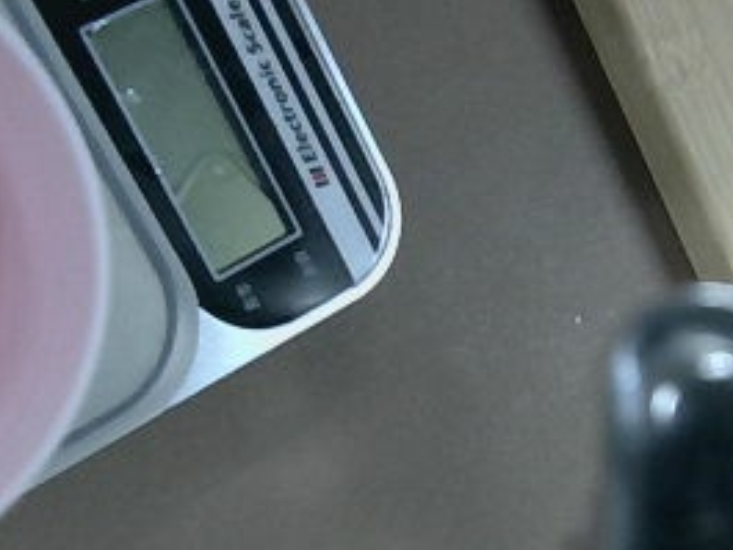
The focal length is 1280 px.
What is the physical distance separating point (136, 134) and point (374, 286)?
2.68 inches

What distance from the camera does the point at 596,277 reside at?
319mm

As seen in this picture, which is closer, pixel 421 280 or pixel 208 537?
pixel 208 537

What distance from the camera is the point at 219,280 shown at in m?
0.262

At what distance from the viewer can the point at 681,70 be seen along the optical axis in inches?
12.22

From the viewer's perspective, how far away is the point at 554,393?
313mm

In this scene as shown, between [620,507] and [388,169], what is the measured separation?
0.184 m

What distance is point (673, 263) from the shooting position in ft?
1.073

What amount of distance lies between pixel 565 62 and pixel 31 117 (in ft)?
0.615

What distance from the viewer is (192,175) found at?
0.260 meters

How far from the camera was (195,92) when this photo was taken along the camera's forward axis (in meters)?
0.261

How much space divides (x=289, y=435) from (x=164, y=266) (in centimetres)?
6.3

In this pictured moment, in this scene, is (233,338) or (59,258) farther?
(233,338)

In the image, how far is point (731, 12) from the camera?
1.036 ft

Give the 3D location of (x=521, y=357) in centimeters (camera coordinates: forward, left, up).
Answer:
(31.0, -3.8, -2.0)

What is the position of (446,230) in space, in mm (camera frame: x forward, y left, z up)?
(304, -19, 10)

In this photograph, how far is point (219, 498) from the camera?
282mm

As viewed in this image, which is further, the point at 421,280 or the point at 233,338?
the point at 421,280

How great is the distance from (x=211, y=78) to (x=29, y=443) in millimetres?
125

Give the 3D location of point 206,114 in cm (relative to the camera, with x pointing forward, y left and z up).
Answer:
(26.2, 3.2, 3.2)

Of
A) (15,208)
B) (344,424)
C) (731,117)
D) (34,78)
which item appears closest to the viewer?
(34,78)

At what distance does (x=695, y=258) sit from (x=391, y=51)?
0.095m

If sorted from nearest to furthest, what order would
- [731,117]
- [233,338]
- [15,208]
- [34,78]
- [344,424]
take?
[34,78], [15,208], [233,338], [344,424], [731,117]
